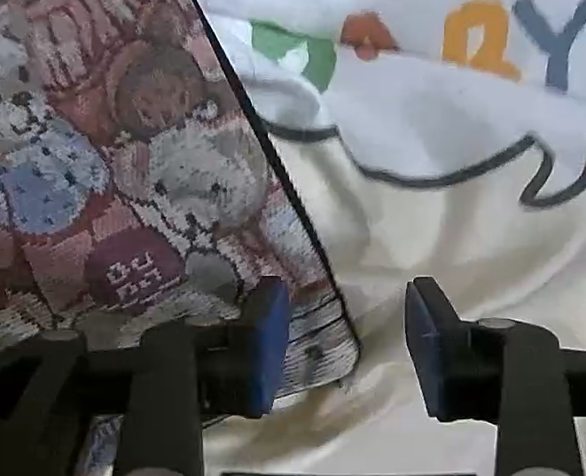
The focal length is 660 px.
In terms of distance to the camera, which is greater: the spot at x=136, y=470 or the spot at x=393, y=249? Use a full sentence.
Comparing the spot at x=136, y=470 with the spot at x=393, y=249, the object at greater depth is the spot at x=393, y=249.
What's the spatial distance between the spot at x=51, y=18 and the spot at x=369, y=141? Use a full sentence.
From the spot at x=51, y=18 to the spot at x=369, y=141 it is 98 mm.
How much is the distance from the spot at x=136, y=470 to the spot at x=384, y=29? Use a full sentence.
Measured in 3D, the distance from the spot at x=136, y=470 to the spot at x=384, y=29 is 158 mm.
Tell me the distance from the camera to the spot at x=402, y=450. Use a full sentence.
Seen from the camera, the spot at x=402, y=450 lies at a depth of 203 mm.
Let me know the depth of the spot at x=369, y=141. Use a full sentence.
The camera depth at the spot at x=369, y=141 is 193 mm.
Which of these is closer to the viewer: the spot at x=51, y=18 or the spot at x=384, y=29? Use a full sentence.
From the camera's viewpoint, the closer of the spot at x=51, y=18 and the spot at x=384, y=29 is the spot at x=51, y=18.
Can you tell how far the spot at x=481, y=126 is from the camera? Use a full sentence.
The camera depth at the spot at x=481, y=126 is 195 mm.
